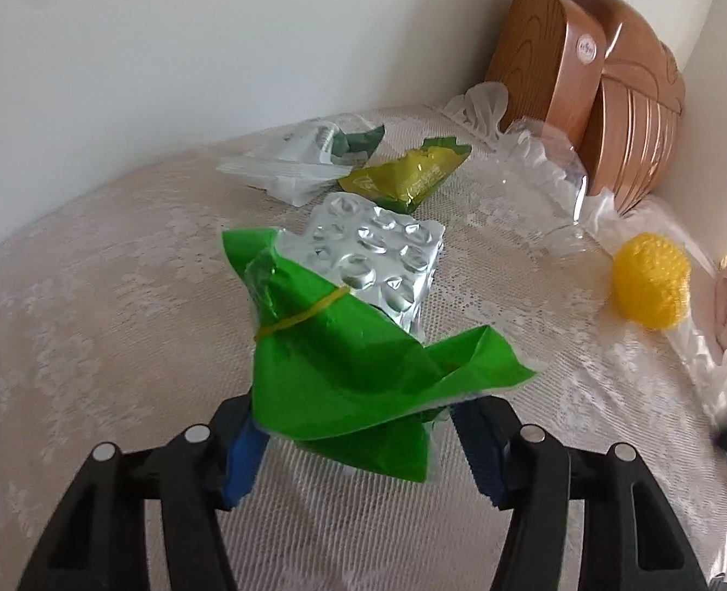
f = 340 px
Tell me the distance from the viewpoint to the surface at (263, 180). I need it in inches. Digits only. 7.4
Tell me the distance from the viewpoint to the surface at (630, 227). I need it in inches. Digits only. 10.0
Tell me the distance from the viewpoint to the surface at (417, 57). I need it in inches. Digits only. 11.2
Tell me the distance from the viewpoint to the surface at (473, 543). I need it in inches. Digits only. 4.5
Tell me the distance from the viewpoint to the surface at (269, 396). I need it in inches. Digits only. 3.5
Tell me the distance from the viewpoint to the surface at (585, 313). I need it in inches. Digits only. 7.7
